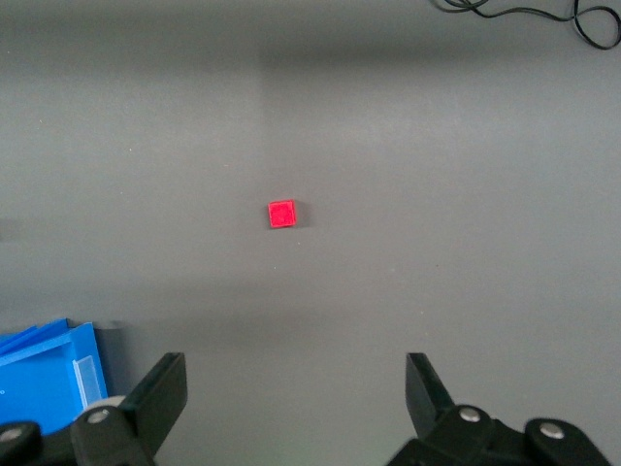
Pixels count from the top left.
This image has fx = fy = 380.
Prompt: Edge to edge, how wide is the red cube in cm? Number only.
Response: 3.9

Prompt: Can you tell how far the red cube is from the camera in cm? Number only.
Response: 55.9

